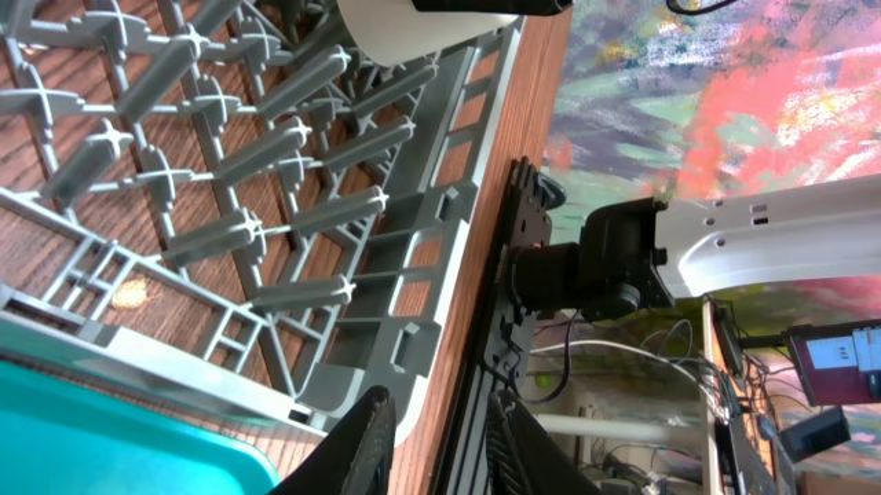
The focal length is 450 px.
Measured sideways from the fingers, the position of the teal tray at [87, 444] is 15.9 cm to the left.
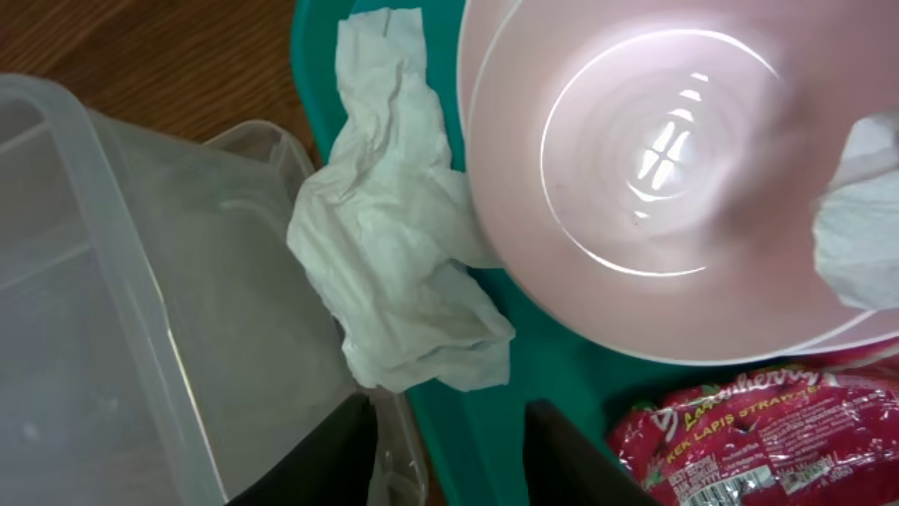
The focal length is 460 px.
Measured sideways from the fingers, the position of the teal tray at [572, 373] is 4.8 cm to the right.
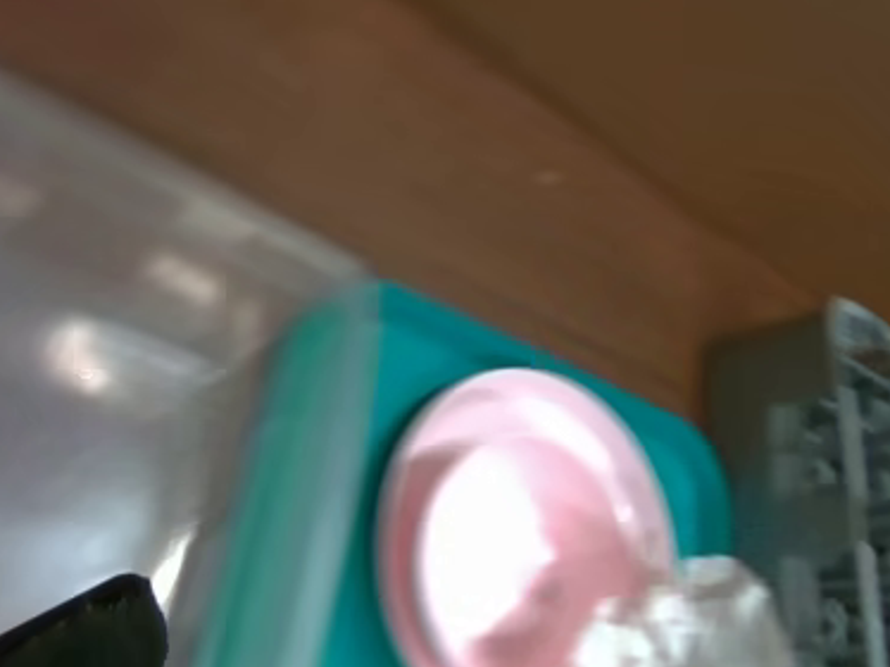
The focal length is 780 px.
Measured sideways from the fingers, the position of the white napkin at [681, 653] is 6.6 cm to the right.
